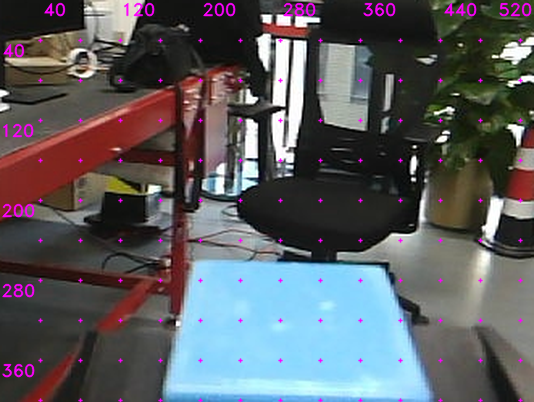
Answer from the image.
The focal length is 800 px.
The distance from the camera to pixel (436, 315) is 2.60 metres.
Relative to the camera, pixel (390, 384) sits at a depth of 0.09 metres.
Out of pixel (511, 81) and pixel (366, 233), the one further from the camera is pixel (511, 81).
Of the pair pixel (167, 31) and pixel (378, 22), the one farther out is pixel (378, 22).
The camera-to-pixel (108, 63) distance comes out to 2.53 metres.
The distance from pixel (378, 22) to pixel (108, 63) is 0.87 metres.
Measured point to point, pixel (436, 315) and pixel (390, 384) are 2.60 metres apart.
